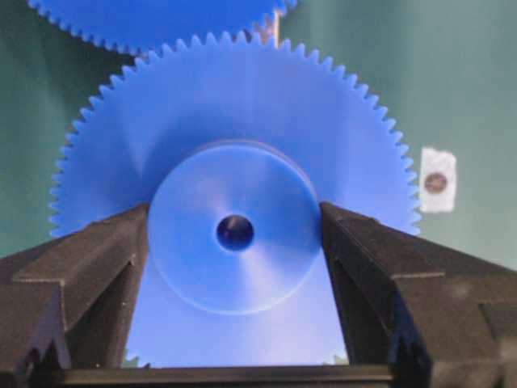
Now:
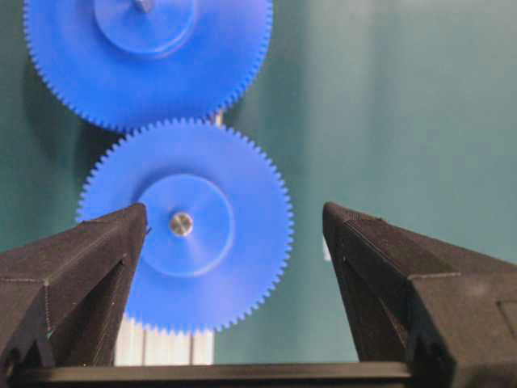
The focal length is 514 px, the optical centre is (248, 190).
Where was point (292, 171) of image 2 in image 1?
[382, 92]
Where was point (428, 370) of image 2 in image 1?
on the gripper
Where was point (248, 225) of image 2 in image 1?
hidden
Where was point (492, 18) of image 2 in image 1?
out of view
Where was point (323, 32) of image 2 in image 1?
out of view
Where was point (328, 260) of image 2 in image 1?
[425, 213]
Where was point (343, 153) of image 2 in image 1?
[457, 63]
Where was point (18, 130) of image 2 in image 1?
out of view
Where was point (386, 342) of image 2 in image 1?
on the gripper
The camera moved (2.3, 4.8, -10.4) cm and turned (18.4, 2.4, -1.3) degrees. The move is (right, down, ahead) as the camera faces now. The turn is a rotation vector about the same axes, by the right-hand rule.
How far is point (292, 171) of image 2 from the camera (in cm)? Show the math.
In image 1: (382, 92)
Lens distortion: small
Without the rotation = (382, 92) rotated by (-18.4, -2.4, 1.3) degrees = (358, 262)
Parallax in y = 262 − 171 = 91 px
Pixels from centre = 262 − 190 = 72 px
Depth = (focal length × move down − pixels from centre × move ahead) / parallax = (514 × 4.8 − 72 × (-10.4)) / 91 = (2467.2 − (-748.8)) / 91 = 3216 / 91 = 35.3 cm
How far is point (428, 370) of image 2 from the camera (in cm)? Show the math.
In image 1: it moves with the camera, so can't triangulate
Depth by eye ≈ 9.2 cm
